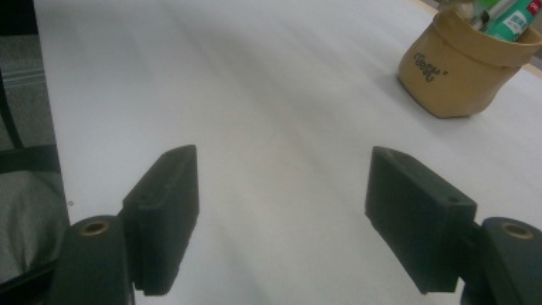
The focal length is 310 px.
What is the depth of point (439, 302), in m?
0.161
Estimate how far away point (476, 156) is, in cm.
24.8
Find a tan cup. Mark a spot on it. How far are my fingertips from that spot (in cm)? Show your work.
Where the fingertips would meet: at (279, 164), depth ~ 11.2 cm
Tan cup: at (458, 64), depth ~ 24.2 cm
Forward = object depth - fingertip depth = 24.2 - 11.2 = 13.0 cm
Right of the fingertips ~ 15.3 cm
Down from the fingertips ~ -7.1 cm
Total distance = sqrt(forward**2 + right**2 + down**2) = sqrt(13.0**2 + 15.3**2 + (-7.1)**2) = 21.3 cm
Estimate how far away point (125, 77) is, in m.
0.240
